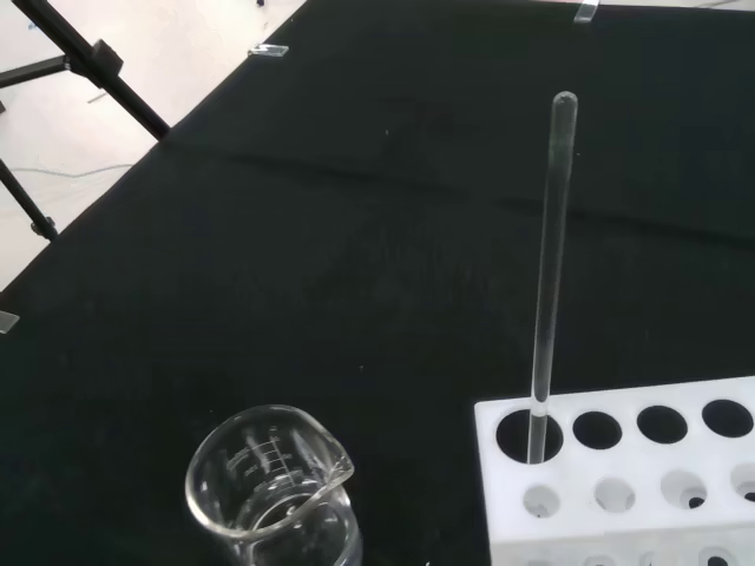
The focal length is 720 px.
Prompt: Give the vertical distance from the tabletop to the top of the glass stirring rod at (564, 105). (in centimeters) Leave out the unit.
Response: 24

